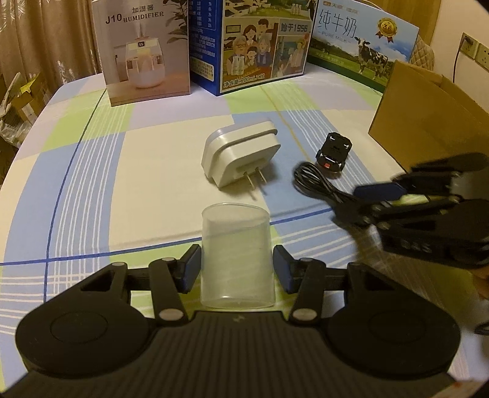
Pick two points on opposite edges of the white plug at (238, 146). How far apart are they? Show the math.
True size ≈ 4.7 cm
Edges: (234, 124), (246, 177)
Size in the image = √((246 - 234)² + (177 - 124)²) = 54 px
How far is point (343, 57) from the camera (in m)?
0.428
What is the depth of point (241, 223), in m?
0.146
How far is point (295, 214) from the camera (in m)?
0.203
